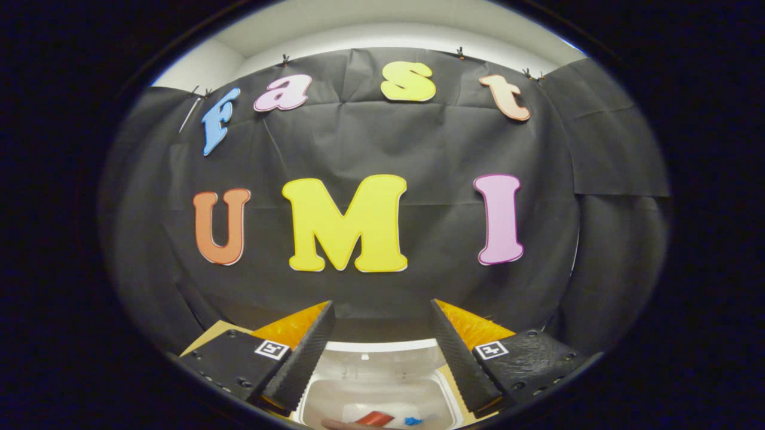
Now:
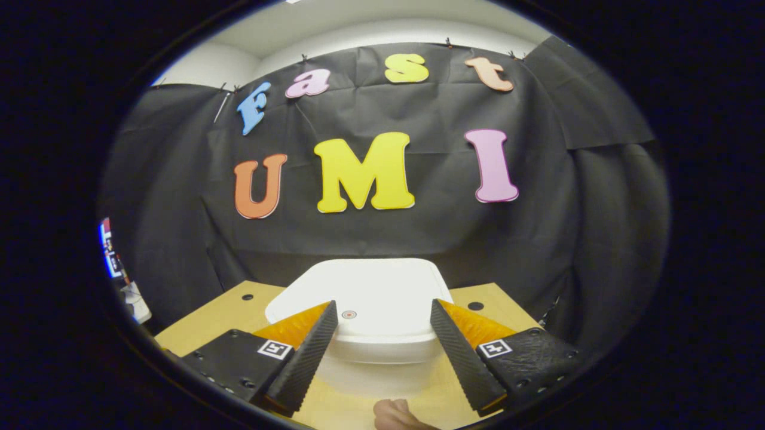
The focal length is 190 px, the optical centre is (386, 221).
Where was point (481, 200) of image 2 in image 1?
[483, 263]
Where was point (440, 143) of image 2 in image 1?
[442, 190]
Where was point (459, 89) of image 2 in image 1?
[469, 116]
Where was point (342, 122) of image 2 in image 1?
[319, 153]
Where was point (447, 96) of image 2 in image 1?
[455, 124]
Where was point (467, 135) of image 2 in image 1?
[477, 182]
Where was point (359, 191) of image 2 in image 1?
[340, 250]
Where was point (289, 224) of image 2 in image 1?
[258, 279]
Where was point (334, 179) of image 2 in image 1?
[308, 232]
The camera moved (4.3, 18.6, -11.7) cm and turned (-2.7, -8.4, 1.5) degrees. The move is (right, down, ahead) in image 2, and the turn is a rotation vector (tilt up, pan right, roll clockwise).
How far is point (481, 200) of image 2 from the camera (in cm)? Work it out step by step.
In image 1: (483, 263)
Lens distortion: too large to triangulate
Depth ≈ 58.6 cm
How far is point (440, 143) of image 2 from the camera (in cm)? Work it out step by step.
In image 1: (442, 190)
Lens distortion: too large to triangulate
Depth ≈ 60.4 cm
